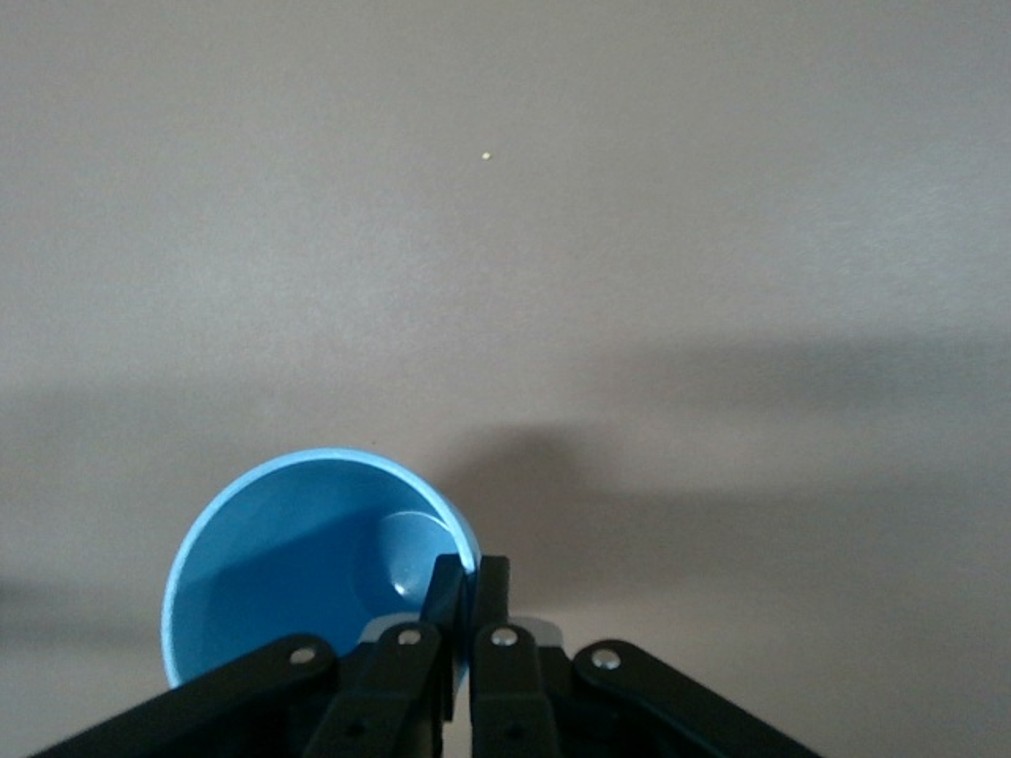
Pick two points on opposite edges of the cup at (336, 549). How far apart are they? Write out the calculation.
Real size ~ 7.7 cm
Edge pixels: (165, 583), (465, 525)
Apparent size = sqrt((465 - 165)**2 + (583 - 525)**2) = 306 px
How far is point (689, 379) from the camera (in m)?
0.257
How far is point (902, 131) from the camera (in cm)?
23.9
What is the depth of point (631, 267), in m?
0.255
